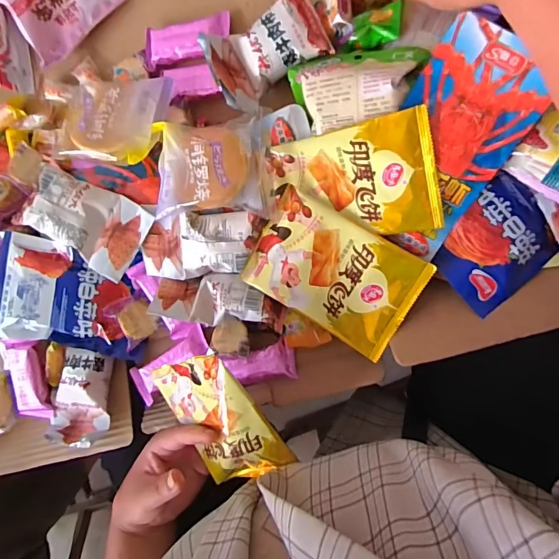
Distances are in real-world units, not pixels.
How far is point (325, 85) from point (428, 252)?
0.18 metres

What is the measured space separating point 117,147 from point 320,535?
0.37m

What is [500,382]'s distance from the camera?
38.8 cm

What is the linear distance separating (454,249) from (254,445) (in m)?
0.26

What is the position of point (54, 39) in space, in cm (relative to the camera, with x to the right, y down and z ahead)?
(-24.0, -25.6, 44.9)

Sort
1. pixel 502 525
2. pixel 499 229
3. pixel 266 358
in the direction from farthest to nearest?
pixel 266 358
pixel 499 229
pixel 502 525

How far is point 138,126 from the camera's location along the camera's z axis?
16.04 inches

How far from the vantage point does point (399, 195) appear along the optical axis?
37.1cm

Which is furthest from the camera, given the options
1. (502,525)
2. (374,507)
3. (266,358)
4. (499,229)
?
(266,358)

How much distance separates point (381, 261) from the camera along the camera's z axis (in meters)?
0.39

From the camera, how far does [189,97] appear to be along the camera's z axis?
0.44 metres

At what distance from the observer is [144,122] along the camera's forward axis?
40.9cm

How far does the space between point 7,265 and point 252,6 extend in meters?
0.38

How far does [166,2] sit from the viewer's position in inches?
17.95

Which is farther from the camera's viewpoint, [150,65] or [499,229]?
[150,65]

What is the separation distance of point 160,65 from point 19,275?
0.27 m

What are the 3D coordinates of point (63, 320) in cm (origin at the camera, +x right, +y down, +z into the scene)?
(-23.7, 4.4, 46.2)

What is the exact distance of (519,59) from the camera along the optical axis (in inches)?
13.06

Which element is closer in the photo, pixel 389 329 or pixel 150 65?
pixel 389 329

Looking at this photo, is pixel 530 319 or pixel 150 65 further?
pixel 150 65

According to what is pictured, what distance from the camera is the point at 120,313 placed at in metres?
0.45

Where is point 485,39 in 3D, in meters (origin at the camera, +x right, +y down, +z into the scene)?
(0.164, -0.191, 0.335)

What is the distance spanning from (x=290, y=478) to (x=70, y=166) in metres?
0.39
